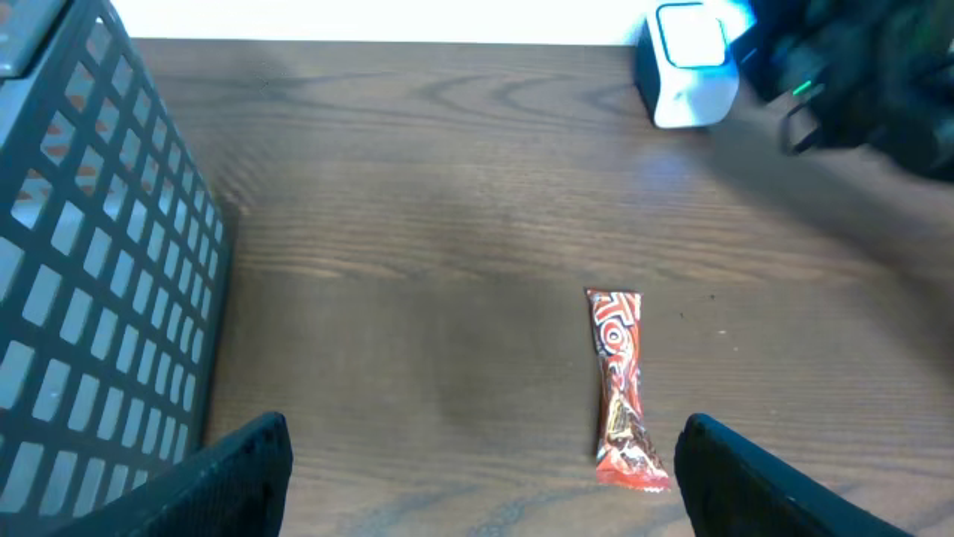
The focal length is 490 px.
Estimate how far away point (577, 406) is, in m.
0.41
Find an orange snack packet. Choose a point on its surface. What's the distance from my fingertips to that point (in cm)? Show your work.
Where the fingertips would meet: pixel (476, 440), depth: about 9.5 cm
Orange snack packet: pixel (631, 469), depth: about 35.4 cm
Forward = object depth - fingertip depth = 35.4 - 9.5 = 25.9 cm
Right of the fingertips: about 11.1 cm
Down from the fingertips: about 11.3 cm
Distance = sqrt(forward^2 + right^2 + down^2) = sqrt(25.9^2 + 11.1^2 + 11.3^2) = 30.4 cm
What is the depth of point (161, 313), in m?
0.33
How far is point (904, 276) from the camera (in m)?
0.47
